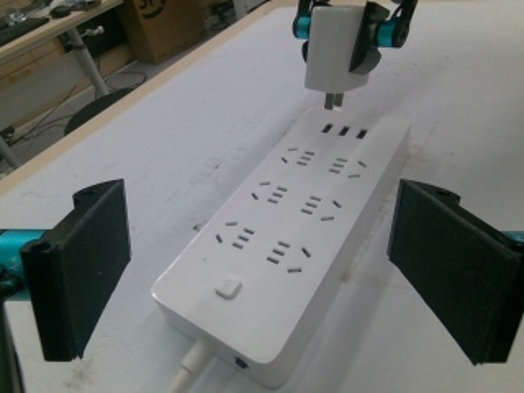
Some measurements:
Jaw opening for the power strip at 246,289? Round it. 9 cm
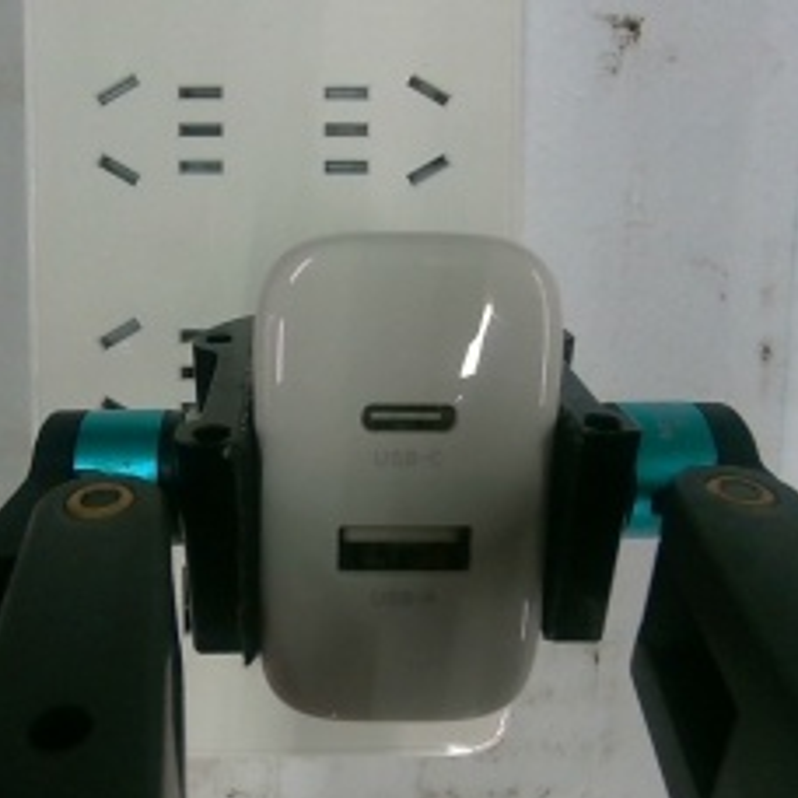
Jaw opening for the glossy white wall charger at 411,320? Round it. 3 cm
